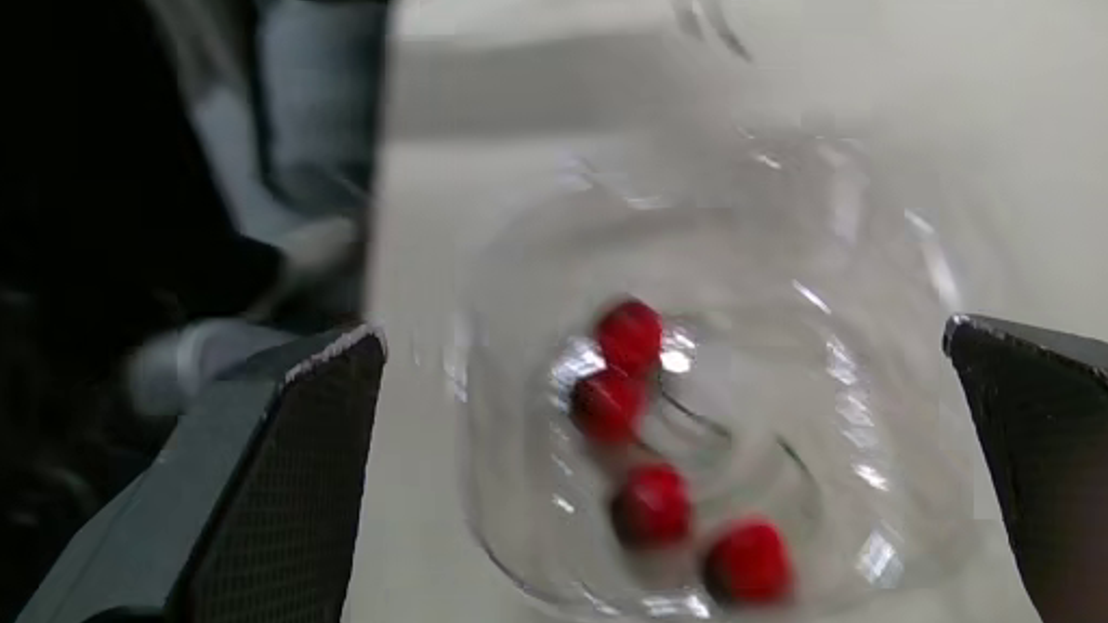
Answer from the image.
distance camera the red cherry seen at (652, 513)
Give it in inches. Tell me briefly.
Looking through the camera, the red cherry seen at (652, 513) is about 11.9 inches away.
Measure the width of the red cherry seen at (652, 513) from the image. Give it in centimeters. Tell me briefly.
For the red cherry seen at (652, 513), the width is 2.9 centimeters.
